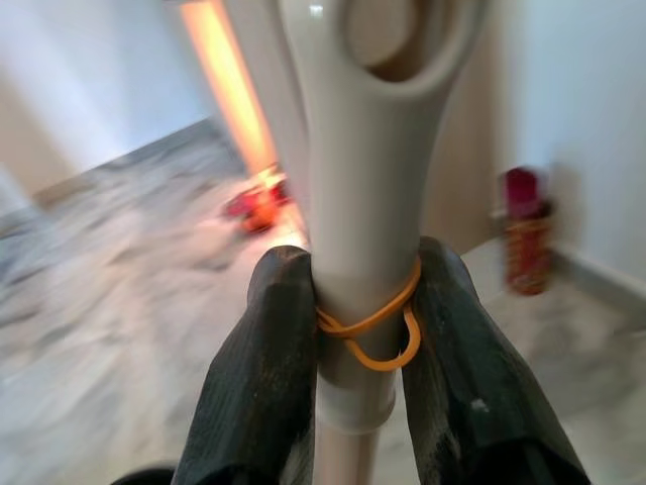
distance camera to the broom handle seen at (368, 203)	66 mm
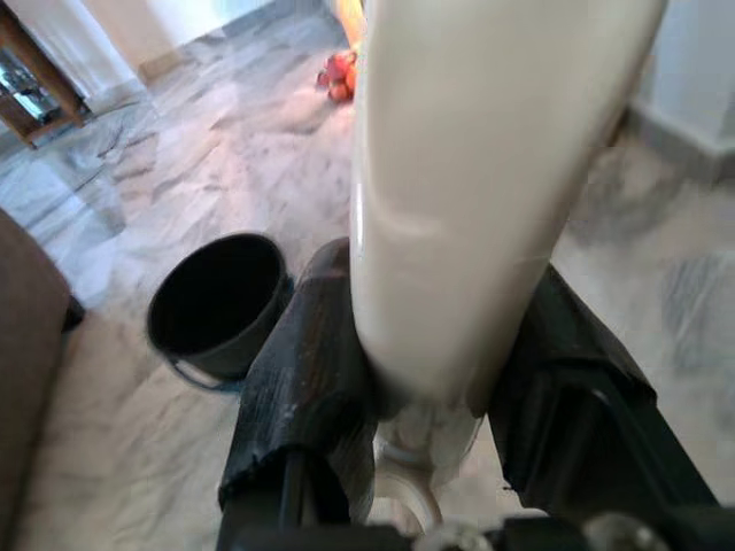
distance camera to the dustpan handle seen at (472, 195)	87 mm
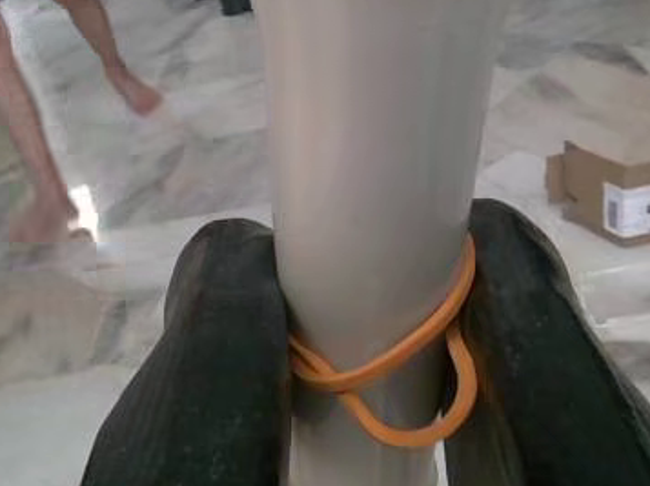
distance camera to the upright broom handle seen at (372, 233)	69 mm
